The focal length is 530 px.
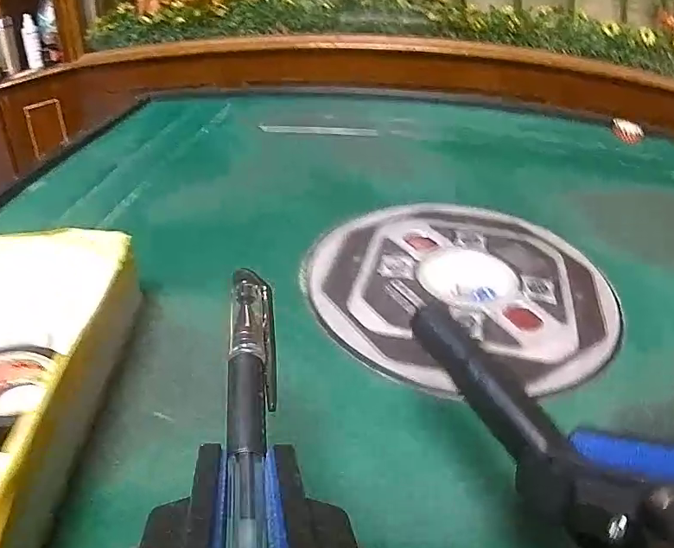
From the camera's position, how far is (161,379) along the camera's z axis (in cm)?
23.6

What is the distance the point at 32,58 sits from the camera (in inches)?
50.15

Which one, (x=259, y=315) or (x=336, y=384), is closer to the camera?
(x=259, y=315)

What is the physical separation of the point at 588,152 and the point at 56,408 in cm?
54.4

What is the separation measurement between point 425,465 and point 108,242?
190 millimetres

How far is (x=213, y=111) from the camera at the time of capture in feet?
2.04

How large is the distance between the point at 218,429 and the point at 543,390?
0.15 m

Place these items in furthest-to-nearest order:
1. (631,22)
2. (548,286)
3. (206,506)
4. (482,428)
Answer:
1. (631,22)
2. (548,286)
3. (482,428)
4. (206,506)

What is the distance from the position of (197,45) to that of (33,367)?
1.21 m

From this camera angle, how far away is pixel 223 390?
0.23 meters

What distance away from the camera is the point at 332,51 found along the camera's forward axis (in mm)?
1220

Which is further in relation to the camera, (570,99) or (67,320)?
(570,99)

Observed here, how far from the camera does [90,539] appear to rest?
0.527 ft

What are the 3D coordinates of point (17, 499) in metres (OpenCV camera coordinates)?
(-0.098, 0.070, 0.133)

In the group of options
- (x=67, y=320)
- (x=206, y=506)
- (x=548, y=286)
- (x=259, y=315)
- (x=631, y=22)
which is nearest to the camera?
(x=206, y=506)

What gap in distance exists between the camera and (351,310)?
0.28m

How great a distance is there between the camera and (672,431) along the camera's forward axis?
0.21 m

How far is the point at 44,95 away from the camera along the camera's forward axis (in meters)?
1.28

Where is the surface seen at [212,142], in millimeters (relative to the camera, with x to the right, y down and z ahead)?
(-123, -136, 519)

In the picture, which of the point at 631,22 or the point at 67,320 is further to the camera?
the point at 631,22

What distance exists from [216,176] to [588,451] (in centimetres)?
37.8

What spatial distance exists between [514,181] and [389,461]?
31.5 cm

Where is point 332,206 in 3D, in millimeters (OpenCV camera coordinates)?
(-3, -50, 390)
